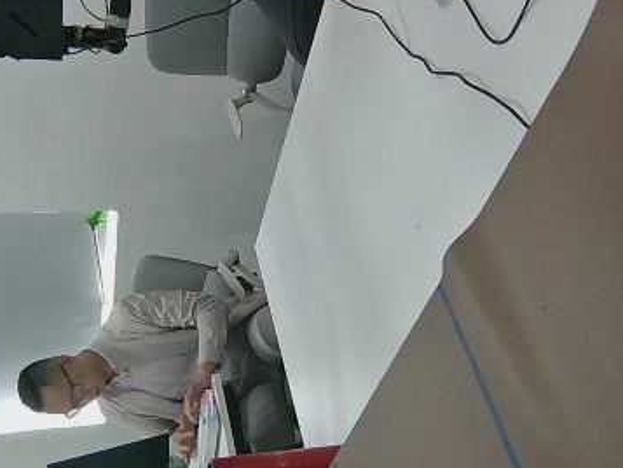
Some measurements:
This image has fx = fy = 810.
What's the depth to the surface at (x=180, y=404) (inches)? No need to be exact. 102 inches
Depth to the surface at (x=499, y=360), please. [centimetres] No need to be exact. 70 centimetres
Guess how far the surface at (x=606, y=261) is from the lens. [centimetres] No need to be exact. 57 centimetres
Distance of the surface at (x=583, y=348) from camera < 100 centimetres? yep
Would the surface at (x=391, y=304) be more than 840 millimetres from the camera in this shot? yep
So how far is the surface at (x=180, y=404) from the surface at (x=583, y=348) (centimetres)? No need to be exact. 214 centimetres
